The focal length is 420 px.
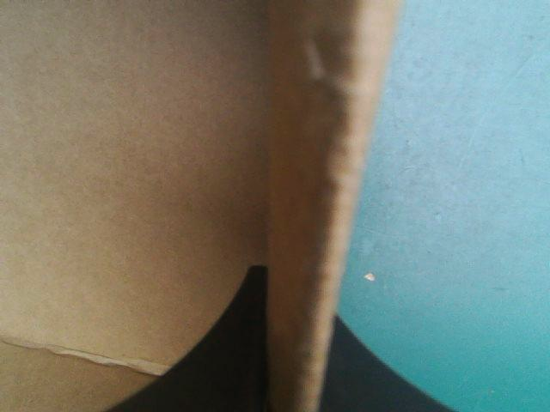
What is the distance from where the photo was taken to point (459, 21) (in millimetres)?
197

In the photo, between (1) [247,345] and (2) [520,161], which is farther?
(2) [520,161]

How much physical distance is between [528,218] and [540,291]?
0.039 m

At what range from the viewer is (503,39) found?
198 mm

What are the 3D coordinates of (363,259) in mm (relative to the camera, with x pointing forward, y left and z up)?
(217, -45, -38)

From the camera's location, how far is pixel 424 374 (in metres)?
0.227

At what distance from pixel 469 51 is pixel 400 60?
0.104 feet

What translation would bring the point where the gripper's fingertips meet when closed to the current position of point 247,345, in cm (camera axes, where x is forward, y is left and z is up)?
(-4.3, 0.6, 0.3)

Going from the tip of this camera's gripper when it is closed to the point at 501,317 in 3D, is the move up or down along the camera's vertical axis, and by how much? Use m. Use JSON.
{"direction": "down", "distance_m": 0.035}

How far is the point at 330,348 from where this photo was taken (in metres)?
0.079

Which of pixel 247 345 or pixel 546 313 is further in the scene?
pixel 546 313

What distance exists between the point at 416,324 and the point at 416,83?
12.2 centimetres

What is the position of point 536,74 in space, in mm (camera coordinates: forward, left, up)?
(200, -122, 52)

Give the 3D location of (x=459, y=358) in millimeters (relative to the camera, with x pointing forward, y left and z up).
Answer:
(224, -97, -90)

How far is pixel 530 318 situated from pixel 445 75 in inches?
5.14

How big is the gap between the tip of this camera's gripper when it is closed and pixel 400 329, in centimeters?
12.7

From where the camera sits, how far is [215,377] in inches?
2.67

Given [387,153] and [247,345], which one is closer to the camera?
[247,345]

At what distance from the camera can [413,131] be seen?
0.674 ft

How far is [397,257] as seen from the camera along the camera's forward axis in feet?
0.709

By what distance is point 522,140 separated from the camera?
8.05 inches

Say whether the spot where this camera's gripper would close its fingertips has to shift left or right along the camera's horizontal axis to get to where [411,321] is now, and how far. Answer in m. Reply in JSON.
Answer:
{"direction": "right", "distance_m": 0.070}

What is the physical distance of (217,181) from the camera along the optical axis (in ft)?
0.556

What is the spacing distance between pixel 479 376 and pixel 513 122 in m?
0.132
